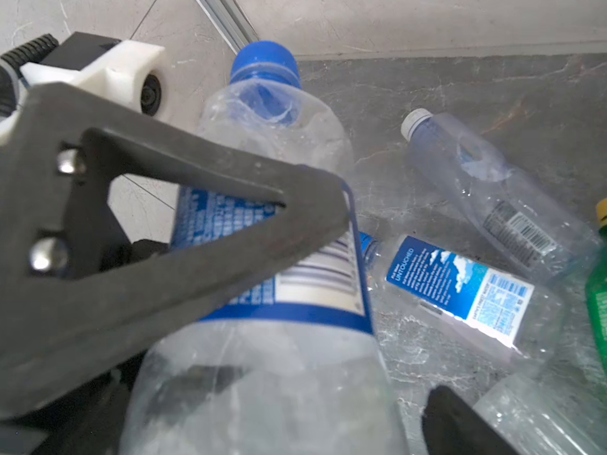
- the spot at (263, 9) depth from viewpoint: 519 millimeters
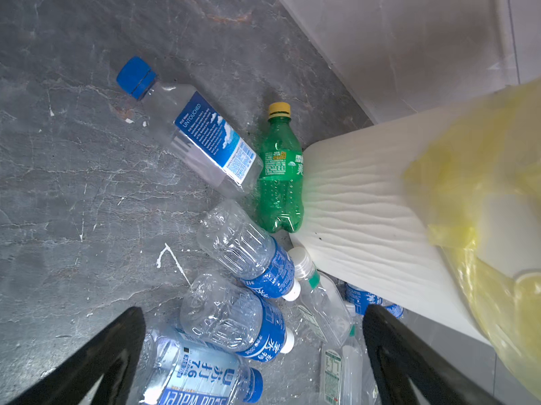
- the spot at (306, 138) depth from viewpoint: 390 millimeters
